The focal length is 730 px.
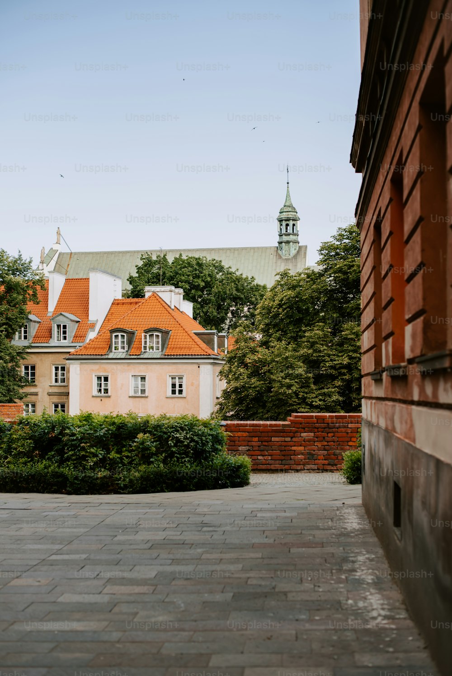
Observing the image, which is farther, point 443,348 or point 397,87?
point 397,87

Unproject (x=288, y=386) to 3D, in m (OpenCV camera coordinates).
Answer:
(2.79, 2.18, 32.56)

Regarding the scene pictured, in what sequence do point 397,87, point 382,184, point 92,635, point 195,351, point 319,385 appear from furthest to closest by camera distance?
point 195,351
point 319,385
point 382,184
point 397,87
point 92,635

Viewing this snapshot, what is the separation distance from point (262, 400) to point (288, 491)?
21.3 metres

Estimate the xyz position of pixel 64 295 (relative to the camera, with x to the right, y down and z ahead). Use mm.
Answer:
(-12667, -3348, 56938)

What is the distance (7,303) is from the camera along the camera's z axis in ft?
153

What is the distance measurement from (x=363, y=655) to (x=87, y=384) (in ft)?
144

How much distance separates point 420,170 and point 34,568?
199 inches

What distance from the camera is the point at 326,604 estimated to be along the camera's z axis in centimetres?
566

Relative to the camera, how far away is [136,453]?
13.2 meters

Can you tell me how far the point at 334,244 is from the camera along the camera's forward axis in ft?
125

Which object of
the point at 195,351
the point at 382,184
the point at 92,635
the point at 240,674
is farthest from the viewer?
the point at 195,351

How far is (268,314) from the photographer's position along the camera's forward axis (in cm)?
3819

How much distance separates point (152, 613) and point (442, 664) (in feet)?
7.44

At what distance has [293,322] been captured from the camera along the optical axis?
123 ft

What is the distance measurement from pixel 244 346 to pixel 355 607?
30.3 meters

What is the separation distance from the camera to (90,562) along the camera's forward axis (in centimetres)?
718

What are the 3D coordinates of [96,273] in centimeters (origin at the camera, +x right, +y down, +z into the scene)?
(-948, -475, 5319)

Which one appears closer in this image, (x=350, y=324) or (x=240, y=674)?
(x=240, y=674)

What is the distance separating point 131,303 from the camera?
2084 inches

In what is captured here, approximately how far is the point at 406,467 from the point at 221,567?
2.26m

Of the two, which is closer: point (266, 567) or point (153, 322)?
point (266, 567)

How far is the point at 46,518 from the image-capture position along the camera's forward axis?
9961mm
